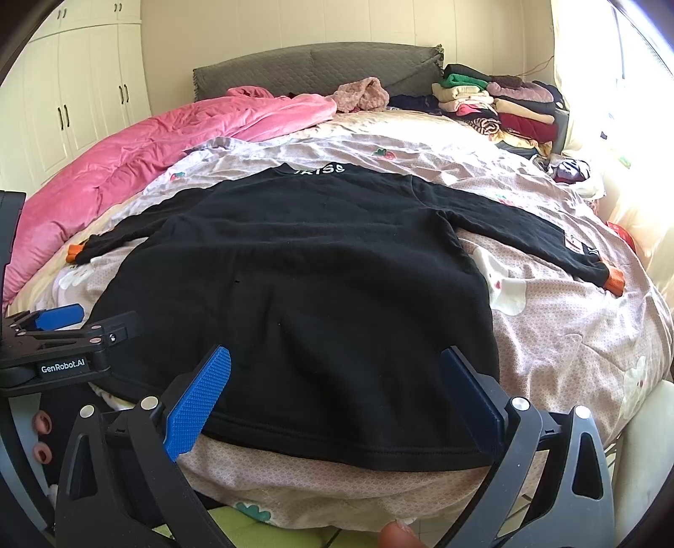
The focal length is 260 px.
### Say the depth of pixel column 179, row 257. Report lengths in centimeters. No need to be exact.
27 centimeters

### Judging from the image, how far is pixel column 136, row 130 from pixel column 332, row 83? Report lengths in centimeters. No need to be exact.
152 centimeters

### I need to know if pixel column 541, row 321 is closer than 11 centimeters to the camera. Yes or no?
No

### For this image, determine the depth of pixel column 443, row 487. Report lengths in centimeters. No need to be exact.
13 centimeters

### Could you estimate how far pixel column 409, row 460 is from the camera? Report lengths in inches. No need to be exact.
5 inches

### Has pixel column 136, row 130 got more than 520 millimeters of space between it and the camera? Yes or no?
Yes

